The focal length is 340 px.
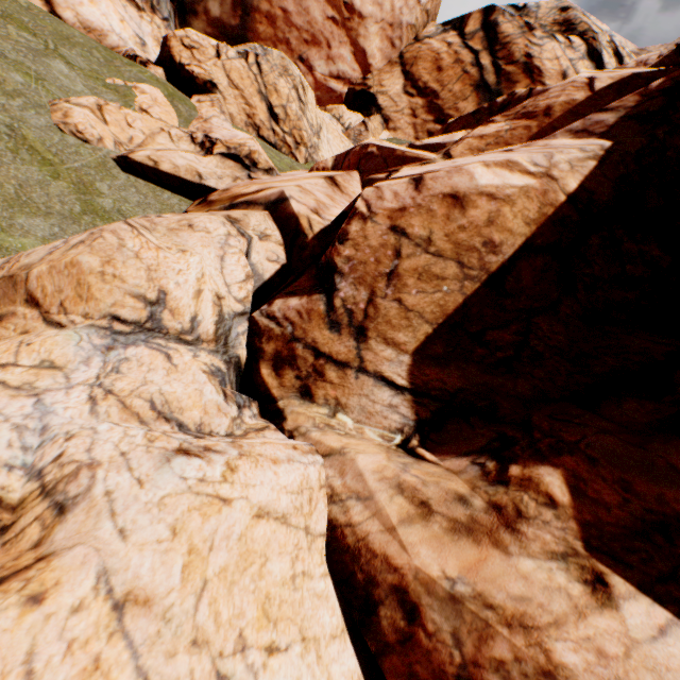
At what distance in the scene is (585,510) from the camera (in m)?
4.19

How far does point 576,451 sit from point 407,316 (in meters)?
3.44

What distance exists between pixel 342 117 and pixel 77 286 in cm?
2562

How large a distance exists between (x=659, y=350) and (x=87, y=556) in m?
8.80

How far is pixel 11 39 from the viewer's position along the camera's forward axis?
12.5 meters

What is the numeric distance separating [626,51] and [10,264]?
47093 millimetres

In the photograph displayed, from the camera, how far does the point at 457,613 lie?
3.73 meters

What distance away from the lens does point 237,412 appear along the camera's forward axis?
20.0 feet

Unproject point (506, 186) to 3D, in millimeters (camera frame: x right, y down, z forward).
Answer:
(3408, -3147, 6969)

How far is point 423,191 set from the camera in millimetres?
7066

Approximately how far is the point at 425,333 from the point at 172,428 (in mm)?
4779

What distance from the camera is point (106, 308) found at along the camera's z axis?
574 cm

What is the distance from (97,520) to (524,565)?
4.63 metres

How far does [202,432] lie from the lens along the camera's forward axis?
5.38m

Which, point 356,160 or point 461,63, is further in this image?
point 461,63

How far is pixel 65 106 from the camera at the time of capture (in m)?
11.2

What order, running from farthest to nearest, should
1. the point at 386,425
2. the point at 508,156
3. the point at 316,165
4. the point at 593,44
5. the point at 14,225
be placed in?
the point at 593,44 > the point at 316,165 > the point at 14,225 > the point at 508,156 > the point at 386,425

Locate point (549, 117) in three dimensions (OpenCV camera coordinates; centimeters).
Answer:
(694, -737, 1125)

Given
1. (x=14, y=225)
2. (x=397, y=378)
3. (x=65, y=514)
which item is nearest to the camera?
(x=65, y=514)

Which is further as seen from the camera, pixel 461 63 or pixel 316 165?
pixel 461 63

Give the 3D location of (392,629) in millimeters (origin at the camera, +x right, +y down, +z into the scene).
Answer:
(604, 3325, 3904)

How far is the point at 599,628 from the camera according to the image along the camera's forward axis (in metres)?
3.44

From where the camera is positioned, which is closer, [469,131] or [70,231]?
[70,231]
